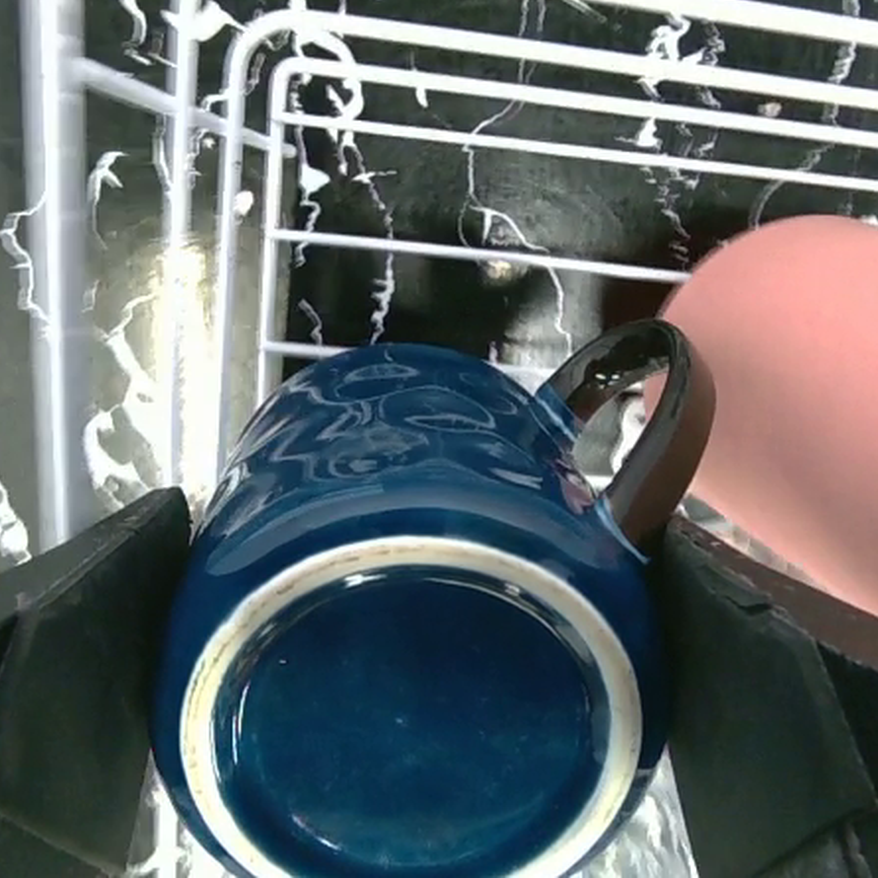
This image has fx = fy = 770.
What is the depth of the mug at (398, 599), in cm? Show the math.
Real size ~ 6.8 cm
Edges: (176, 599), (648, 599)
Apparent size = 648 - 176 = 472 px
Distance = focal length * real size / apparent size = 770 * 6.8 / 472 = 11.1 cm
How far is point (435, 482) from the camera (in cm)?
11.0
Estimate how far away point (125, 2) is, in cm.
20.5
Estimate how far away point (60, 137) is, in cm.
21.2
